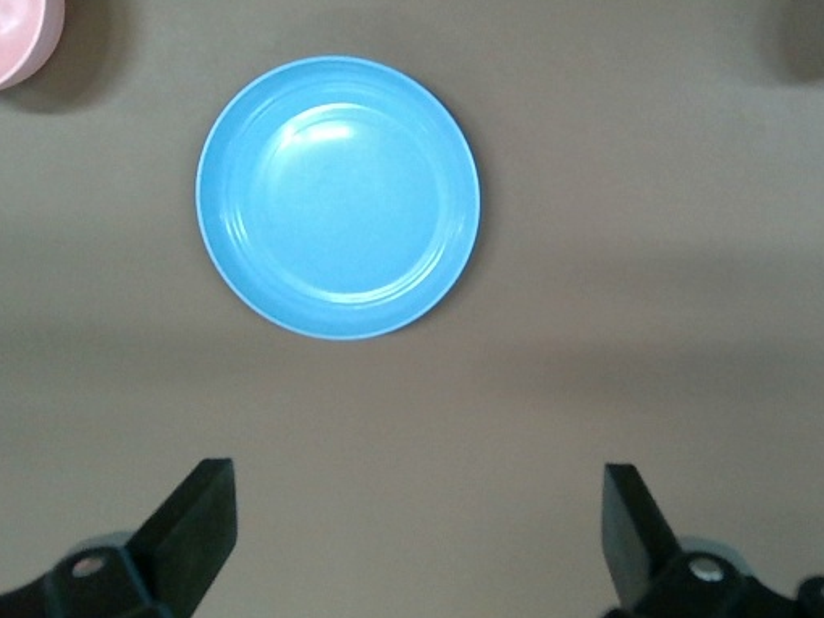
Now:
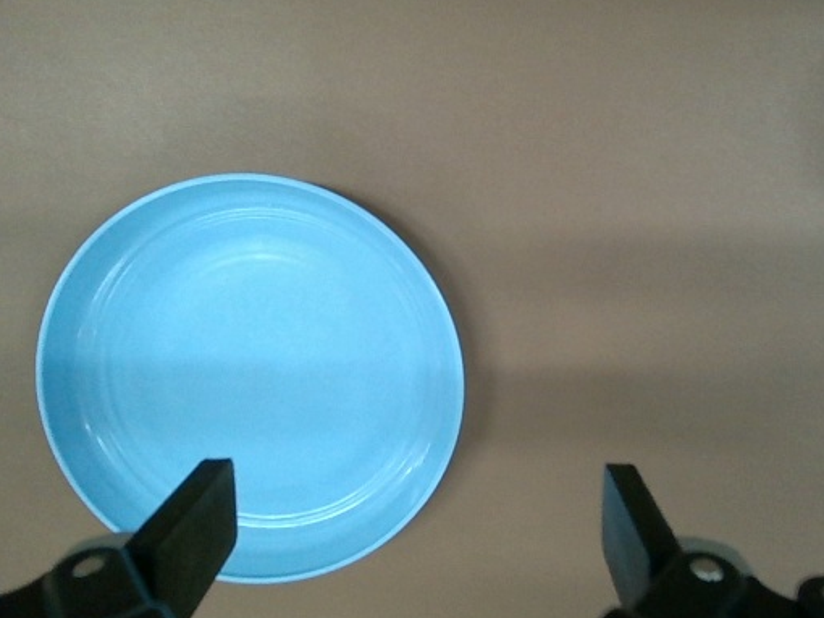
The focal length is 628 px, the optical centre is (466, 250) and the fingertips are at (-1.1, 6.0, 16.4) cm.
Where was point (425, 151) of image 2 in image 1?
[454, 45]
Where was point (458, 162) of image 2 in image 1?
[477, 53]
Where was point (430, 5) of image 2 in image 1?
out of view
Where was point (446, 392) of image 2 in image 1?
[467, 209]
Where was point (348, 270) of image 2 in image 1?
[401, 127]
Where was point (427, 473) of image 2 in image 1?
[452, 265]
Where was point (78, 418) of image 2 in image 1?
[221, 227]
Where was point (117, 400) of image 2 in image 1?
[246, 218]
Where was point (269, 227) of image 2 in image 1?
[347, 96]
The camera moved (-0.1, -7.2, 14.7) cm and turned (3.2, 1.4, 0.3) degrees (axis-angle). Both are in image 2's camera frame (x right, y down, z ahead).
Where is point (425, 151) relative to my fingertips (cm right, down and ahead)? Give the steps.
Match in image 1: (454, 45)
Lens distortion: small
With the camera's turn undone = (454, 45) rotated by (-3.2, -1.4, -0.3) degrees = (438, 83)
Shift in y = 83 − 151 = -68 px
Pixels from centre = 83 − 250 = -167 px
Depth = (focal length × move down − pixels from centre × move ahead) ÷ shift = (628 × (-7.2) − (-167) × 14.7) ÷ (-68) = (-4521.6 − (-2454.9)) ÷ (-68) = -2066.7 ÷ (-68) = 30.4 cm
Right of the camera = (x − centre x) × depth ÷ focal length = (425 − 466) × 30.4 ÷ 628 = -2.0 cm
Down from the camera = (y − centre y) × depth ÷ focal length = (151 − 250) × 30.4 ÷ 628 = -4.8 cm
Offset = (right, down, depth) − fingertips = (-2.0, -4.8, 30.4) − (-1.1, 6.0, 16.4) = (-0.9, -10.8, 14.0) cm
Between the fingers? no
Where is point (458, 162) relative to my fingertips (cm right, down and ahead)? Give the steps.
Match in image 1: (477, 53)
Lens distortion: small
With the camera's turn undone = (477, 53) rotated by (-3.2, -1.4, -0.3) degrees = (461, 91)
Shift in y = 91 − 162 = -71 px
Pixels from centre = 91 − 250 = -159 px
Depth = (focal length × move down − pixels from centre × move ahead) ÷ shift = (628 × (-7.2) − (-159) × 14.7) ÷ (-71) = (-4521.6 − (-2337.3)) ÷ (-71) = -2184.3 ÷ (-71) = 30.8 cm
Right of the camera = (x − centre x) × depth ÷ focal length = (458 − 466) × 30.8 ÷ 628 = -0.4 cm
Down from the camera = (y − centre y) × depth ÷ focal length = (162 − 250) × 30.8 ÷ 628 = -4.3 cm
Offset = (right, down, depth) − fingertips = (-0.4, -4.3, 30.8) − (-1.1, 6.0, 16.4) = (0.7, -10.3, 14.4) cm
Between the fingers? no
